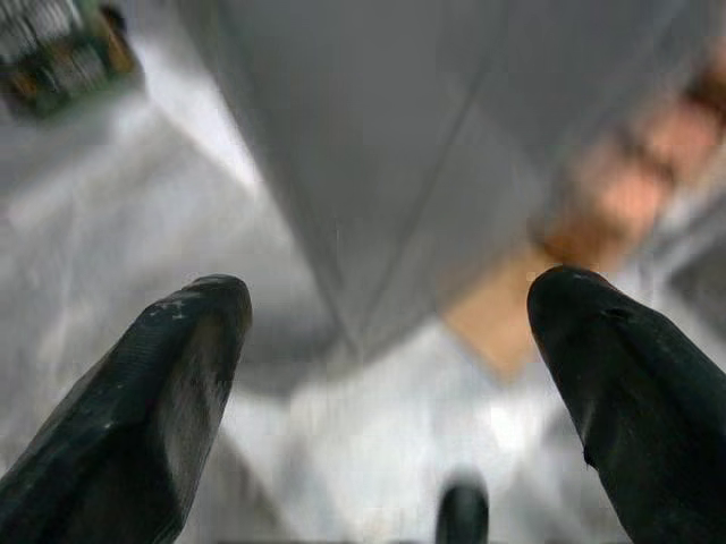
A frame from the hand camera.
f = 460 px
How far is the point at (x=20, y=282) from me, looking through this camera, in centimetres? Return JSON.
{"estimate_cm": 86.3}
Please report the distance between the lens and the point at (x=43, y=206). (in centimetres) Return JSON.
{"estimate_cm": 90.3}
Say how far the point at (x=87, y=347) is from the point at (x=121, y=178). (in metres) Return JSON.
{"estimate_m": 0.329}
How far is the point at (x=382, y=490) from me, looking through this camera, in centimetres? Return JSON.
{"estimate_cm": 65.8}
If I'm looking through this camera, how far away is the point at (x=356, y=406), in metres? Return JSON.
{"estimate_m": 0.702}
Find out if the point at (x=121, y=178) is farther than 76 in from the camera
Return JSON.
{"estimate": false}
